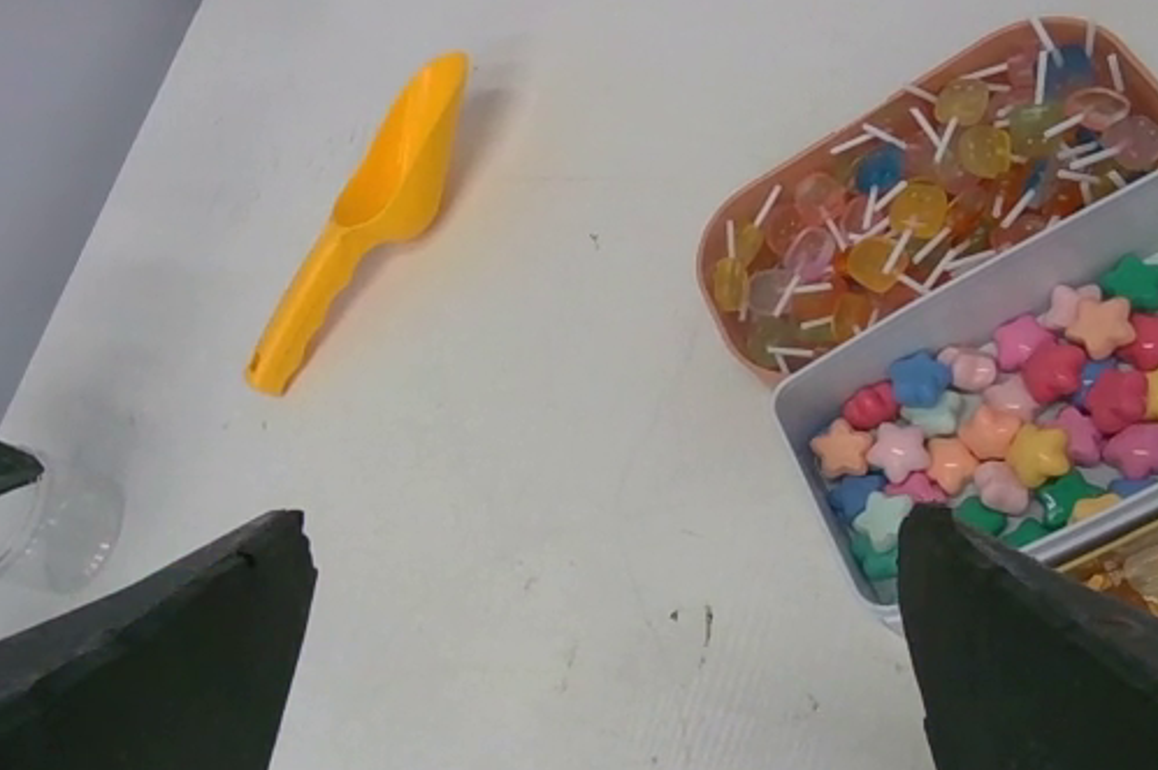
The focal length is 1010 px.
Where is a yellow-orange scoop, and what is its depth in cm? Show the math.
Location: (393, 193)
Edges: (276, 392), (467, 71)
Span in the image = √((467 - 276)² + (392 - 71)²) = 374 px
Real span ≈ 21.8 cm
Distance from the camera = focal length × real span / span in the image = 1010 × 21.8 / 374 = 58.9 cm
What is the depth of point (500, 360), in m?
0.532
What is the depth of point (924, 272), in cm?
39.4
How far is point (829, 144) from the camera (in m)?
0.430
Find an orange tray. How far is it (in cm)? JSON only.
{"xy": [1008, 40], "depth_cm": 40.6}
